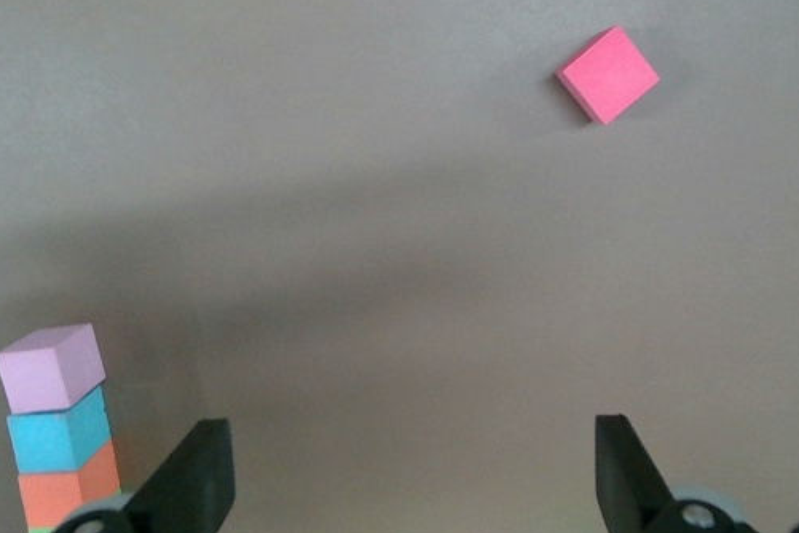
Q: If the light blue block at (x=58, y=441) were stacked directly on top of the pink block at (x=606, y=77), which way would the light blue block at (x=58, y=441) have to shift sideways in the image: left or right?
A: right
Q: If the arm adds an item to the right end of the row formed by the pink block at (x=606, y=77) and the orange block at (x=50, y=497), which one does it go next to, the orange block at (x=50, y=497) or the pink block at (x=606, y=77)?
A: the pink block
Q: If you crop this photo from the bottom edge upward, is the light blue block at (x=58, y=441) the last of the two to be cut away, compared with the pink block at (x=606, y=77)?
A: no
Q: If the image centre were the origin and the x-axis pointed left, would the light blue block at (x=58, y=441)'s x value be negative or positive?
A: positive
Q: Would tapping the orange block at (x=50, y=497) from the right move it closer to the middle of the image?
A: no
